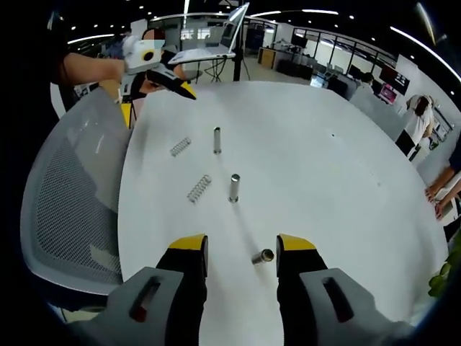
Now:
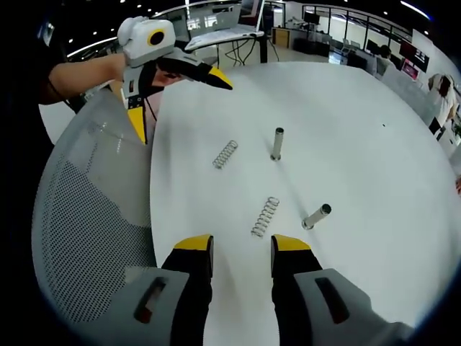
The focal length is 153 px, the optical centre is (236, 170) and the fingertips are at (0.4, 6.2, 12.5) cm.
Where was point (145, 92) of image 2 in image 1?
[134, 95]
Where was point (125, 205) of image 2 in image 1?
[101, 185]
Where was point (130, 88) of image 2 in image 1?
[125, 89]
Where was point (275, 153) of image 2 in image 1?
[217, 147]
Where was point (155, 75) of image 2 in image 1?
[144, 82]
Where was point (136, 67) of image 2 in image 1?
[131, 74]
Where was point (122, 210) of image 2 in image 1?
[97, 189]
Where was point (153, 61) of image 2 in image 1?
[143, 72]
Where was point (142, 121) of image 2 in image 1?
[129, 113]
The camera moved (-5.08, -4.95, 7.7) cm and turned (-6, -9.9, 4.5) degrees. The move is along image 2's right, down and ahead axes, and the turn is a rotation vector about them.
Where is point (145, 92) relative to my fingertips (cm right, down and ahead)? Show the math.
Same point in image 1: (134, 95)
Lens distortion: too large to triangulate
Estimated depth: about 16.3 cm
Right of the camera: about -12.6 cm
Down from the camera: about -10.8 cm
Offset = (right, down, depth) - fingertips = (-12.6, -10.8, 16.3) - (0.4, 6.2, 12.5) = (-13.0, -17.0, 3.8) cm
Between the fingers? no
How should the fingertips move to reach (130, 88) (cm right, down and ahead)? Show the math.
Same point in image 1: (125, 89)
Lens distortion: too large to triangulate
Estimated depth: about 14.6 cm
Right of the camera: about -14.2 cm
Down from the camera: about -11.1 cm
Offset = (right, down, depth) - fingertips = (-14.2, -11.1, 14.6) - (0.4, 6.2, 12.5) = (-14.6, -17.3, 2.1) cm
Between the fingers? no
